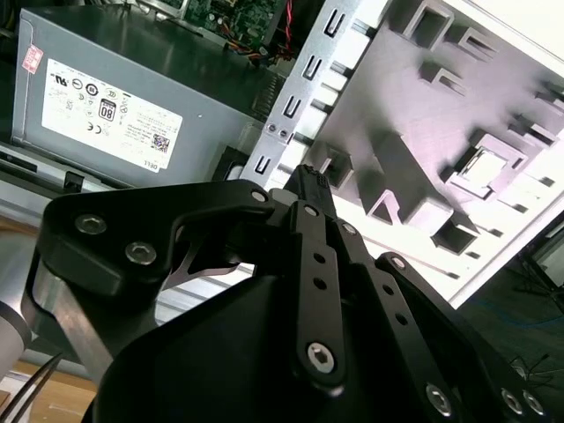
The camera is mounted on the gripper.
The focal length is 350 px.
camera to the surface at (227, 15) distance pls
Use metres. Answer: Approx. 0.299 metres
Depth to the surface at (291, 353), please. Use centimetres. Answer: Approx. 6.2 centimetres
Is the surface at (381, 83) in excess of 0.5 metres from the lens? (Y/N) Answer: N
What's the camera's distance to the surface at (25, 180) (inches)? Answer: Approx. 8.6 inches
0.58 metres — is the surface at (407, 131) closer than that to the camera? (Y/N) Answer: Y
